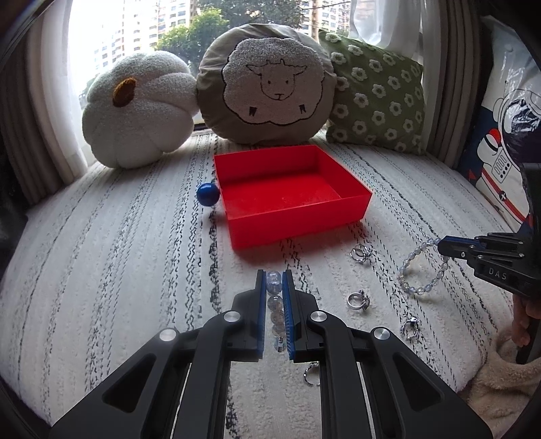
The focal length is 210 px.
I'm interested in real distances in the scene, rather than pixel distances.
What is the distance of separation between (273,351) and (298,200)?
0.230 m

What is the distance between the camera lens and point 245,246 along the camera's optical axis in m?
0.252

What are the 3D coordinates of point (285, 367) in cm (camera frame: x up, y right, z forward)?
(-12.7, 1.4, 15.3)

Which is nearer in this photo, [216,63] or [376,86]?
[216,63]

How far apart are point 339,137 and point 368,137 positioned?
0.095 metres

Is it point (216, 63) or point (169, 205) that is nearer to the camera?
point (169, 205)

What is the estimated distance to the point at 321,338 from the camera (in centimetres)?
7.0

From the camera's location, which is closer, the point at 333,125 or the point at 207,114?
the point at 207,114

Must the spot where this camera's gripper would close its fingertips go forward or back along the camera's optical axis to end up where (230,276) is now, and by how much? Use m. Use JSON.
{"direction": "forward", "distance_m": 0.095}

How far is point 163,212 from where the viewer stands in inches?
12.16

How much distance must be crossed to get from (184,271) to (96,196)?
339mm

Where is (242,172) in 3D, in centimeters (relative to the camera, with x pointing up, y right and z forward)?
(9.5, -5.0, 36.8)

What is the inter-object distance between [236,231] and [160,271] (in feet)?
0.357

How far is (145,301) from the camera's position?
194 mm

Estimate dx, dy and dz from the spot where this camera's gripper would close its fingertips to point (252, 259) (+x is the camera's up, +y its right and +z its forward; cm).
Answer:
(-0.7, -2.1, 11.4)

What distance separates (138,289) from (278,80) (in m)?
0.475

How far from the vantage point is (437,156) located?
57.2 centimetres

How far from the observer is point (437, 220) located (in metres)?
0.307

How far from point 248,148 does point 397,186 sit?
14.35 inches

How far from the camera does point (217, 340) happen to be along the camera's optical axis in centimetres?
6.4

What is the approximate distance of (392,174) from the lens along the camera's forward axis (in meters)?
0.426

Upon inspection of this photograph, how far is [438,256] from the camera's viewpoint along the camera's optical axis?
0.244m

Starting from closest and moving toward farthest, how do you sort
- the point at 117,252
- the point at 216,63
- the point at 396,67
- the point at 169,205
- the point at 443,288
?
the point at 443,288
the point at 117,252
the point at 169,205
the point at 216,63
the point at 396,67

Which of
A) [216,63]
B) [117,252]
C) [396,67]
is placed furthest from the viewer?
[396,67]

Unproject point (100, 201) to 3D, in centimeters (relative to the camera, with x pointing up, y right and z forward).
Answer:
(4.9, -36.2, 33.6)

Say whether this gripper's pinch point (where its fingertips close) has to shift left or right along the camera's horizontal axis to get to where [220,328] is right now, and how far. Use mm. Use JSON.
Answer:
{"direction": "left", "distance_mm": 18}

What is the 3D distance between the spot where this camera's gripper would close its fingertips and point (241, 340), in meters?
0.063
